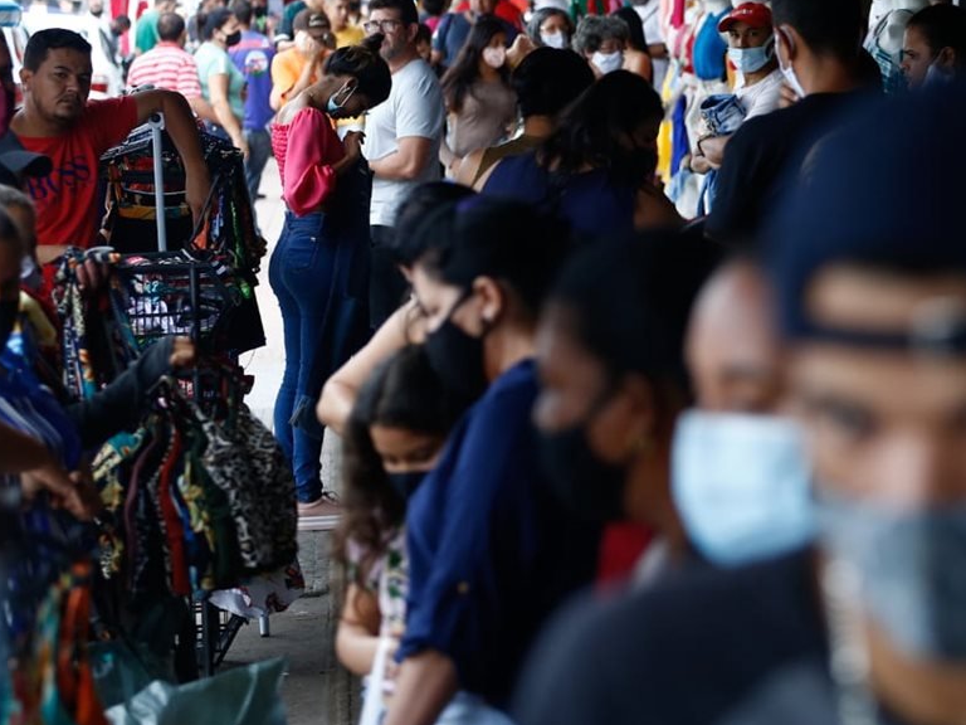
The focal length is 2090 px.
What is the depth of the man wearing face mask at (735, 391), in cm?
214.3
